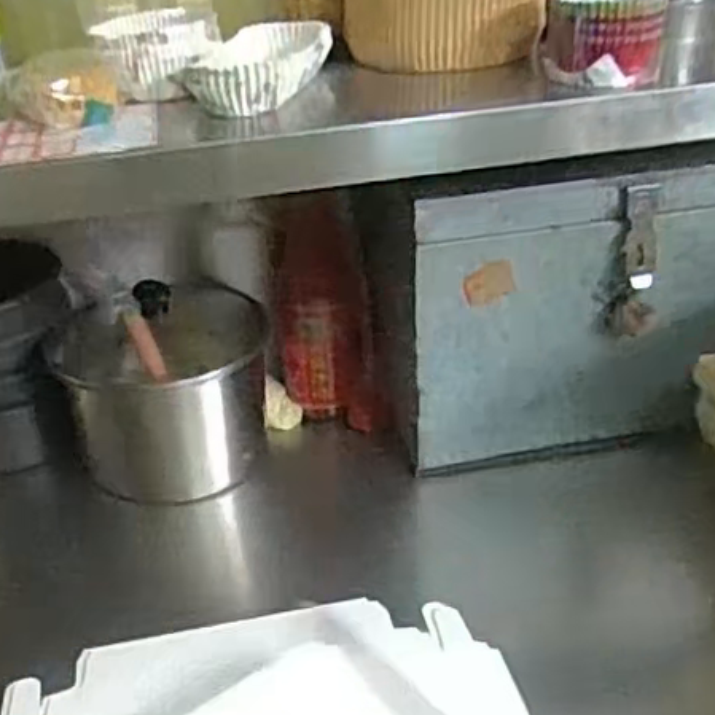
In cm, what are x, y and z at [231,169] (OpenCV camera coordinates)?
(-11.2, -16.2, 87.9)

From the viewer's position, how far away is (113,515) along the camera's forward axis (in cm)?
87.4

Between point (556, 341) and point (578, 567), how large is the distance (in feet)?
0.894

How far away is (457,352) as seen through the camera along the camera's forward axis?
0.788 metres

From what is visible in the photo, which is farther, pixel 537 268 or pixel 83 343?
pixel 83 343

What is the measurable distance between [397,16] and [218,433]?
35.8 centimetres

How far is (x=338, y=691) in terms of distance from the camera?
1.881 ft

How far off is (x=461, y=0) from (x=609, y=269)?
227mm

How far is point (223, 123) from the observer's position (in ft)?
2.230

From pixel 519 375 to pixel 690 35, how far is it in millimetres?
292

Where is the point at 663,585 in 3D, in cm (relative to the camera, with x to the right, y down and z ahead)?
(28.6, 21.4, 89.8)

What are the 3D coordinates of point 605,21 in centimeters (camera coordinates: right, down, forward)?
(16.2, -21.6, 68.2)

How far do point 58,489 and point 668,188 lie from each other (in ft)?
1.908

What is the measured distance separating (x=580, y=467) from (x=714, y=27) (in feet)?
1.268

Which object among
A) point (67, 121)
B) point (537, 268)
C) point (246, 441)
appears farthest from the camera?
point (246, 441)

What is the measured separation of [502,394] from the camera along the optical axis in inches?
32.35

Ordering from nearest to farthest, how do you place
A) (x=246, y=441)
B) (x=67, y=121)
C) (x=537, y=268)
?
1. (x=67, y=121)
2. (x=537, y=268)
3. (x=246, y=441)

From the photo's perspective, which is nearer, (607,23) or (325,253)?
(607,23)

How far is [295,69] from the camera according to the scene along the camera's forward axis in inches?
27.29

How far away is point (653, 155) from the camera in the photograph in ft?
2.371

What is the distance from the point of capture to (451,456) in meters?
0.846

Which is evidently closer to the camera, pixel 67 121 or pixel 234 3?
pixel 67 121

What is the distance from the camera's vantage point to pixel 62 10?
770 millimetres
